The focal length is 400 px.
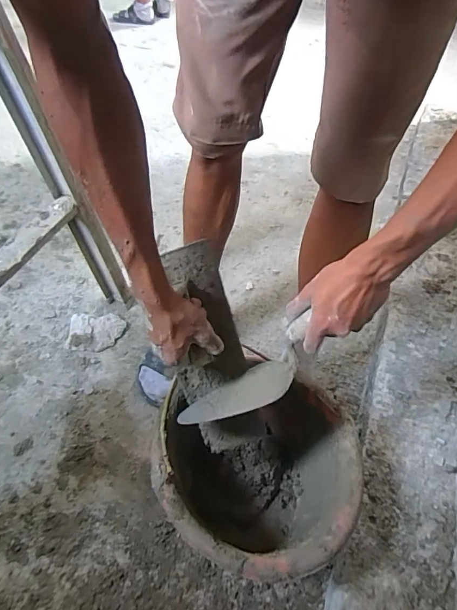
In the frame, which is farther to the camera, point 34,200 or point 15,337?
point 34,200

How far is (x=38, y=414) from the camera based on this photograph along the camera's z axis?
30.61 inches

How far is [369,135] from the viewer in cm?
48.3

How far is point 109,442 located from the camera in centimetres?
75.3

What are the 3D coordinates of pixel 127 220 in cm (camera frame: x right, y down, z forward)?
(-10.0, -8.4, 39.3)

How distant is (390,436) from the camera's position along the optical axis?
0.707 meters

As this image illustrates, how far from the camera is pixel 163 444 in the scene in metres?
0.551

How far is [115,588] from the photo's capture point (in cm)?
60.7

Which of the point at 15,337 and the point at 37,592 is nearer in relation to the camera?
the point at 37,592

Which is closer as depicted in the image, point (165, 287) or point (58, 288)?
point (165, 287)

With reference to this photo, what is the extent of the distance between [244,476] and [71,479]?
0.299 m

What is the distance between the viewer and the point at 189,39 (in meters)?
0.505

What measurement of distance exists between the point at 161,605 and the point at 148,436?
0.827 ft

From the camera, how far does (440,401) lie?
0.752m

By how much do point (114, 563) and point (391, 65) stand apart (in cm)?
76.9

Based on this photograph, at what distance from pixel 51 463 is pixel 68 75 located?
643 mm

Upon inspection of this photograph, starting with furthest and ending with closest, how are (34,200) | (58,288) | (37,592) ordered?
1. (34,200)
2. (58,288)
3. (37,592)

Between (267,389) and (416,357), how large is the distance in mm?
440

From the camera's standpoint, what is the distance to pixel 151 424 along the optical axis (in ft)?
2.543

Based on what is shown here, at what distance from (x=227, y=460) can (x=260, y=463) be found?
0.055 metres

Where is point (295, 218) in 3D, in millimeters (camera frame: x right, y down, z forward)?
(203, -266, 1233)

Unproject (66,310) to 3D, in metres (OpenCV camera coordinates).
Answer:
(-0.383, 0.013, 0.946)

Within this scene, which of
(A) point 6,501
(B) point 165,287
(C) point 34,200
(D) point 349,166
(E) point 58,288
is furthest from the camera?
(C) point 34,200
